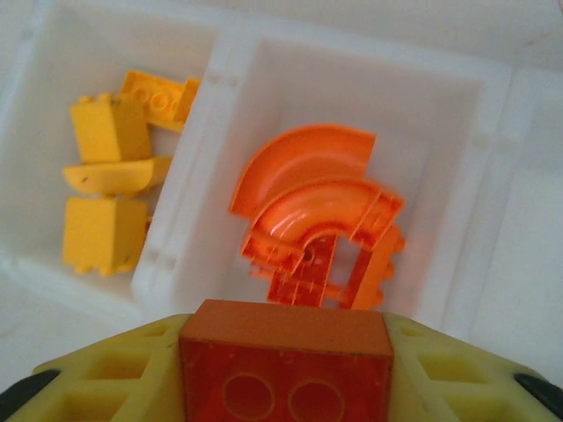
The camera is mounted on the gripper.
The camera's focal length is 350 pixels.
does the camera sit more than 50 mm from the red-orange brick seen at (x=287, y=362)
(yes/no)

yes

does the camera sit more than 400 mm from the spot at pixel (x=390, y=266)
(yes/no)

no

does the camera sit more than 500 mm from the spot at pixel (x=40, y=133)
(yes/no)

no

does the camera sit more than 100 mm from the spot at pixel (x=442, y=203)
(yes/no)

yes

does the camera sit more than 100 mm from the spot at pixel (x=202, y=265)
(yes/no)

yes

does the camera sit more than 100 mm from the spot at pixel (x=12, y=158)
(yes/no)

yes

